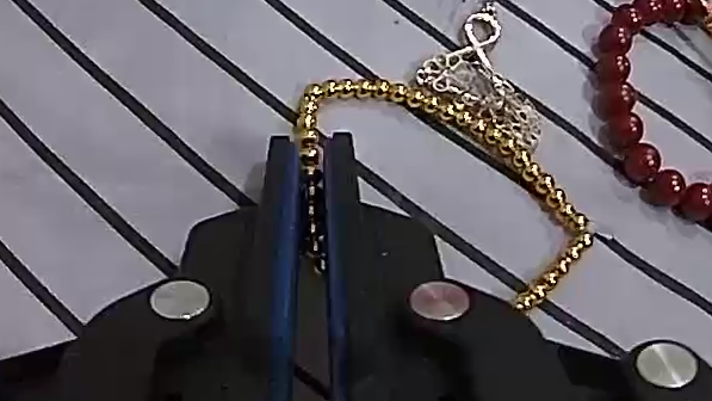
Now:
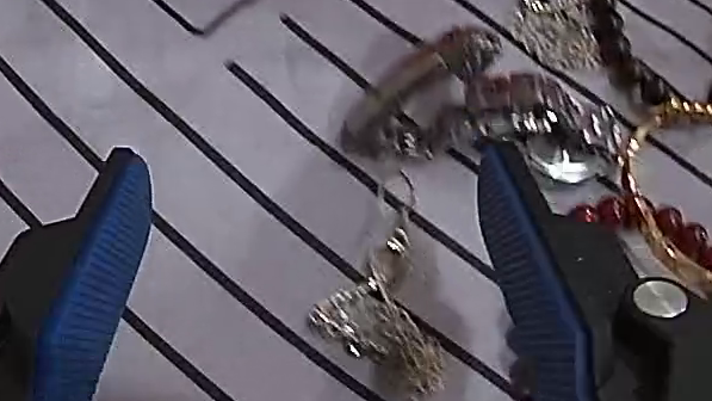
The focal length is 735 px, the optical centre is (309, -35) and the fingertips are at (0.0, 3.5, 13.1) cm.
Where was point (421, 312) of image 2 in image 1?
[514, 79]
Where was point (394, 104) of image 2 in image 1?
out of view
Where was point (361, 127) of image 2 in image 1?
out of view
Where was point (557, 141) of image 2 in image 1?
out of view
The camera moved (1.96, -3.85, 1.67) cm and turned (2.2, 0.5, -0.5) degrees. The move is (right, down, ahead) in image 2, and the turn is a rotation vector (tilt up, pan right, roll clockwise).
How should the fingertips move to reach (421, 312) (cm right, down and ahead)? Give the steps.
In image 1: (514, 79)
Lens distortion: too large to triangulate
Estimated depth ~ 13.2 cm
Right of the camera ~ 2.2 cm
Down from the camera ~ 6.8 cm
From the fingertips = (right, down, depth) - fingertips = (2.2, 6.8, 13.2) - (0.0, 3.5, 13.1) = (2.2, 3.3, 0.1) cm
Between the fingers? no
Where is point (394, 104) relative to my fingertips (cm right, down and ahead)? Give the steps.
In image 1: out of view, so can't triangulate
Estimated depth ~ 14.9 cm
Right of the camera = (x - centre x) * depth / focal length = (394 - 309) * 14.9 / 735 = 1.7 cm
Down from the camera = (y - centre y) * depth / focal length = (104 - (-35)) * 14.9 / 735 = 2.8 cm
From the fingertips = (right, down, depth) - fingertips = (1.7, 2.8, 14.9) - (0.0, 3.5, 13.1) = (1.7, -0.7, 1.8) cm
Between the fingers? no
